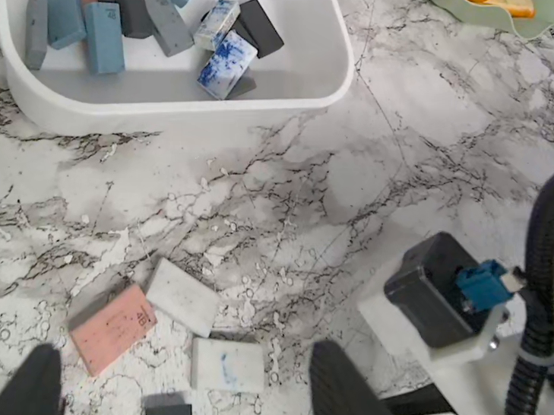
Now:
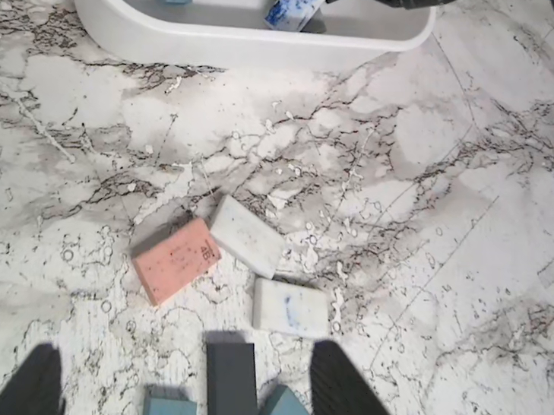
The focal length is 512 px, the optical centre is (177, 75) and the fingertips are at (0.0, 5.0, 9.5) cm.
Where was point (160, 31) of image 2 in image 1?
[87, 113]
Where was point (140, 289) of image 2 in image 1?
[78, 361]
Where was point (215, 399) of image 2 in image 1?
out of view
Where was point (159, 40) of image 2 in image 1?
[86, 119]
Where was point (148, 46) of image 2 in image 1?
[78, 123]
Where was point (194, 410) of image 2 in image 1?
out of view
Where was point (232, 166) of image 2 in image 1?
[169, 228]
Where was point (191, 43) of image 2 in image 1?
[118, 119]
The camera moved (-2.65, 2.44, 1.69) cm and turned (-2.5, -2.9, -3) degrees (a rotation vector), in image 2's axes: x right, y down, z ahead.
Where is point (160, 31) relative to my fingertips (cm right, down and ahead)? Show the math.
In image 1: (87, 113)
Lens distortion: small, but non-square pixels can throw off triangulation
Depth ~ 24.9 cm
Right of the camera = (x - centre x) * depth / focal length = (160 - 177) * 24.9 / 512 = -0.8 cm
Down from the camera = (y - centre y) * depth / focal length = (31 - 75) * 24.9 / 512 = -2.1 cm
From the fingertips = (right, down, depth) - fingertips = (-0.8, -2.1, 24.9) - (0.0, 5.0, 9.5) = (-0.8, -7.1, 15.4) cm
Would the fingertips close on that exact spot? no
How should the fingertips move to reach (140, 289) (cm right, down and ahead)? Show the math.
In image 1: (78, 361)
Lens distortion: small
With the camera's turn undone = (78, 361) rotated by (2.5, 2.9, 3) degrees = (93, 325)
Disparity in x = 93 - 140 = -47 px
Pixels from centre = 93 - 177 = -84 px
Depth = (focal length * move right - pixels from centre * move ahead) / disparity = (512 * (-2.65) - (-84) * 1.69) / (-47) = (-1356.8 - (-141.96)) / (-47) = -1214.84 / (-47) = 25.8 cm
Right of the camera ~ -1.9 cm
Down from the camera ~ 10.1 cm
From the fingertips = (right, down, depth) - fingertips = (-1.9, 10.1, 25.8) - (0.0, 5.0, 9.5) = (-1.9, 5.1, 16.3) cm
Would the fingertips close on that exact spot? no
